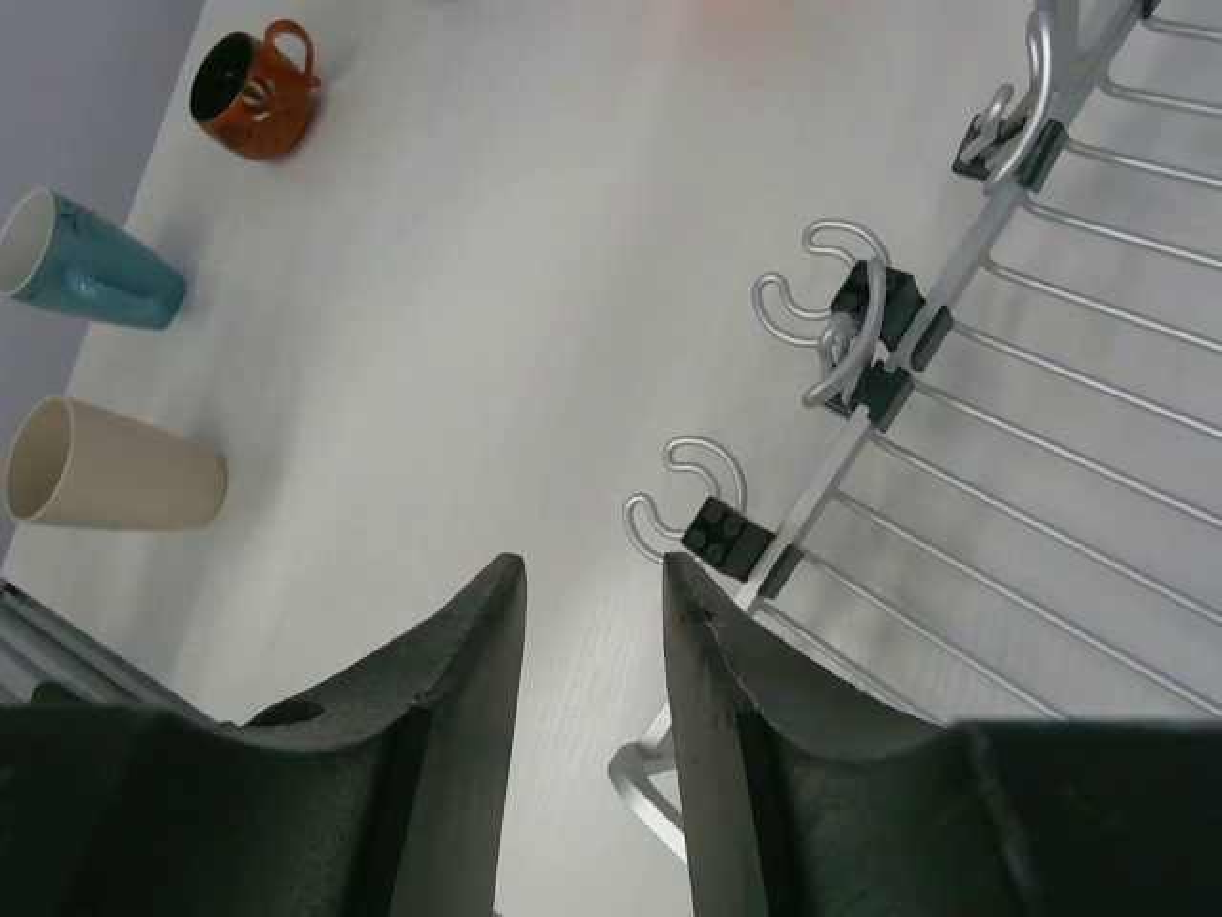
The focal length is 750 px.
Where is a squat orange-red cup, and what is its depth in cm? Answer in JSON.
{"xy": [252, 96], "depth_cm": 52.0}
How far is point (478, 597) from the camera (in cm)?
11.5
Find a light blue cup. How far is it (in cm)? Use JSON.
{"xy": [69, 262], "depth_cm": 51.7}
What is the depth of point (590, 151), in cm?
41.9
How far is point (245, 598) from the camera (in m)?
0.480
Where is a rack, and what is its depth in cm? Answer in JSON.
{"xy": [1024, 478], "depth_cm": 27.7}
